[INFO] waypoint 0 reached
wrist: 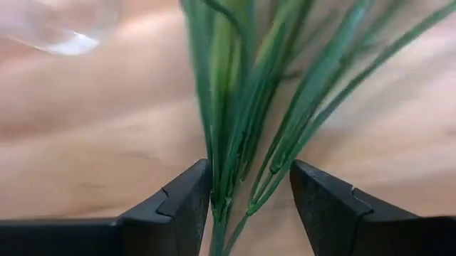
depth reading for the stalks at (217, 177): 4 in.
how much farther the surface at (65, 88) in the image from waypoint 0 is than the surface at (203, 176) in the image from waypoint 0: 1 in.
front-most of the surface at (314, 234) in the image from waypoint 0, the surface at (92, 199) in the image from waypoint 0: The surface at (314, 234) in the image from waypoint 0.
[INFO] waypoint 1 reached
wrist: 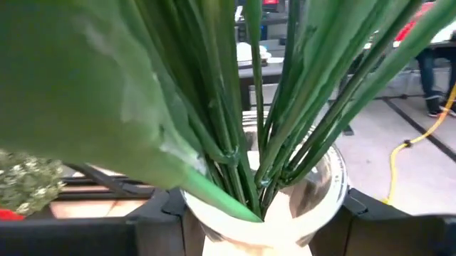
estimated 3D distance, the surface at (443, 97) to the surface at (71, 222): 128 in.
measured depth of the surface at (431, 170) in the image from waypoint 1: 69 in.
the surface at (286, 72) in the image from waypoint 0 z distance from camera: 4 in.
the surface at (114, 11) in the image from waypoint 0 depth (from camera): 4 in.
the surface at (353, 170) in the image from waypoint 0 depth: 4 in.
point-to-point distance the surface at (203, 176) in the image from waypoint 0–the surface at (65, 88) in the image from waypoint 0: 3 in.
